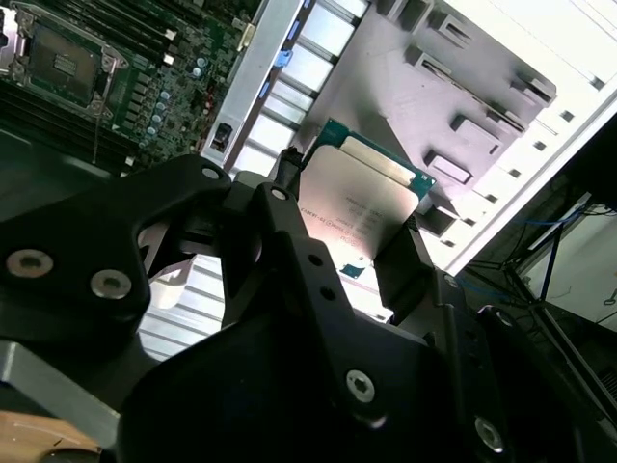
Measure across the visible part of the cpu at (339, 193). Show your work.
Real size ≈ 4.4 cm
Endpoints: (303, 168), (396, 232)
Size in the image = √((396 - 303)² + (232 - 168)²) = 113 px
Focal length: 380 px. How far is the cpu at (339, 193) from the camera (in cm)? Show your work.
Distance = focal length × real size / size in the image = 380 × 4.4 / 113 = 14.8 cm
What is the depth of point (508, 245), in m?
1.517
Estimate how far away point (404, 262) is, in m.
0.138
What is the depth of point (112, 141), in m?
0.393
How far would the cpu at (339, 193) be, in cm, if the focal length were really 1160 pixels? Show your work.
Distance = focal length × real size / size in the image = 1160 × 4.4 / 113 = 45.2 cm
